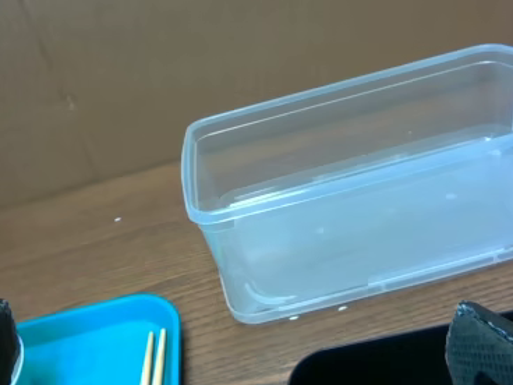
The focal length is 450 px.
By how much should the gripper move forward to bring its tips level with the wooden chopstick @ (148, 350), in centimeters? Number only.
17.3
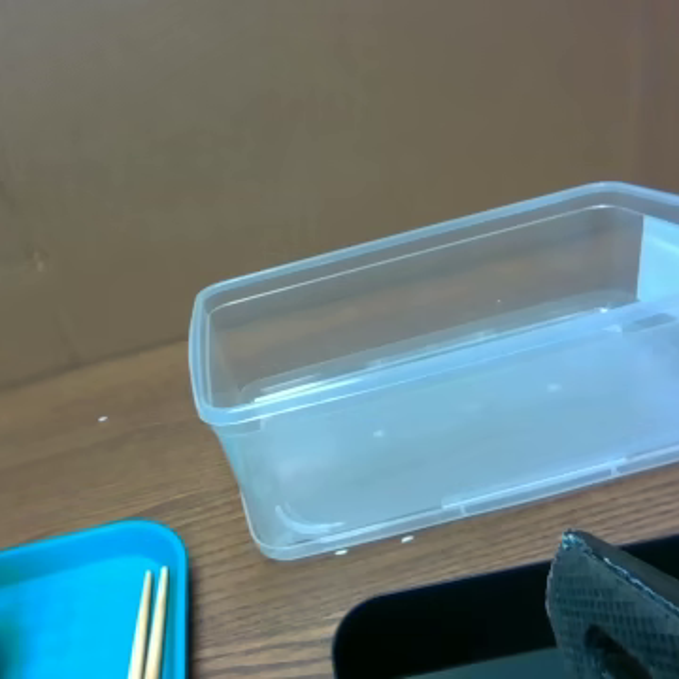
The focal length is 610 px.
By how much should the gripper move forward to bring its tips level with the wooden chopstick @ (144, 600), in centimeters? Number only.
17.1
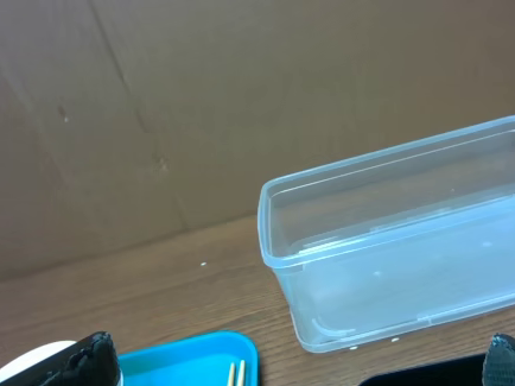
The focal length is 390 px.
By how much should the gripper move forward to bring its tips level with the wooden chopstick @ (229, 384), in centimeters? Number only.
16.4
